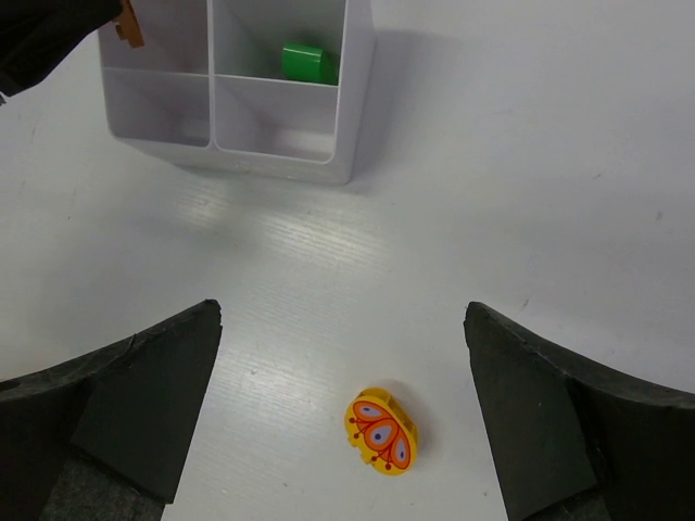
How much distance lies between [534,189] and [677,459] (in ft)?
1.045

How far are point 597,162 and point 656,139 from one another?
0.046m

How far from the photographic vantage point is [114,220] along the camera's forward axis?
0.413m

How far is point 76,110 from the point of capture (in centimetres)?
43.2

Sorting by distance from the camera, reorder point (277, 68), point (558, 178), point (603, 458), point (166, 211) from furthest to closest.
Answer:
point (166, 211) > point (277, 68) > point (558, 178) > point (603, 458)

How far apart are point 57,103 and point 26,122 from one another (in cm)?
4.0

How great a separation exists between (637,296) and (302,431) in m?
0.288

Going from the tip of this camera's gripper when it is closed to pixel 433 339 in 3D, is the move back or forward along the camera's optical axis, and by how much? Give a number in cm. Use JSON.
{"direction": "forward", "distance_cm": 19.8}

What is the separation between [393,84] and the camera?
372 mm

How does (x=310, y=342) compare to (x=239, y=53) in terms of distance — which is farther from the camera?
(x=310, y=342)

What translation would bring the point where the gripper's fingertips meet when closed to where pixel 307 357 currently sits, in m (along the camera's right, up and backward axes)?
(-0.036, -0.067, -0.216)

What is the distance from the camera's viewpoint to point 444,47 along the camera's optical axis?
36.7 centimetres

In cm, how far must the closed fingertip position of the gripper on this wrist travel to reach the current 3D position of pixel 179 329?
5.4

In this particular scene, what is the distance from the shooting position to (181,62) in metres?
0.403

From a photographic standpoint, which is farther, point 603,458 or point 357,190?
point 357,190

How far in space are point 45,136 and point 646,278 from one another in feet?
1.883

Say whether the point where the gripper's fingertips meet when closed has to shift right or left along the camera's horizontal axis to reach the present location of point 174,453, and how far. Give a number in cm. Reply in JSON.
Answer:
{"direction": "left", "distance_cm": 4.4}

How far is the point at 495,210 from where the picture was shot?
1.140 ft

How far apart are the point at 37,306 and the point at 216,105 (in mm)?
292

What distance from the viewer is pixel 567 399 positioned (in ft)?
0.250

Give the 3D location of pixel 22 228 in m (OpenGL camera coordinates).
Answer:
(-0.342, 0.031, -0.432)

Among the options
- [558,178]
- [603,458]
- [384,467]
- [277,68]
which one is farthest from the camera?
[277,68]

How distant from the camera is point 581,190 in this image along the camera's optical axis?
336 mm

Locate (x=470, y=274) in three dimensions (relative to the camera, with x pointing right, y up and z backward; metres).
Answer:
(0.093, -0.013, -0.347)

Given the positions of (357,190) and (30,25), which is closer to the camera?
(30,25)

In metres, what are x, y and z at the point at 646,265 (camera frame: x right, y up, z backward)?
(0.222, -0.005, -0.323)

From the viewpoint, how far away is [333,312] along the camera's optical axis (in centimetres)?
36.5
